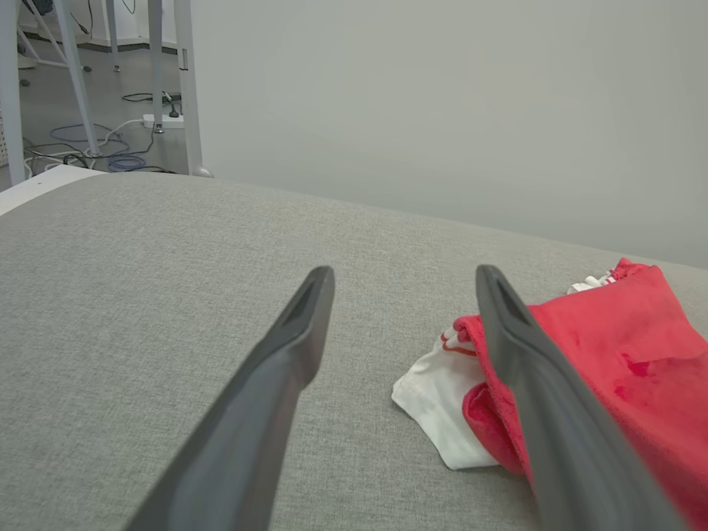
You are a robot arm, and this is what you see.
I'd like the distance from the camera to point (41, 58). 204.6 cm
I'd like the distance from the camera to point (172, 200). 40.2 cm
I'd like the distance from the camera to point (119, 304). 26.8 cm
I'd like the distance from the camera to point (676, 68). 47.4 cm
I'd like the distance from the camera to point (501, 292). 9.0 cm
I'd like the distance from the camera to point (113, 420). 20.4 cm
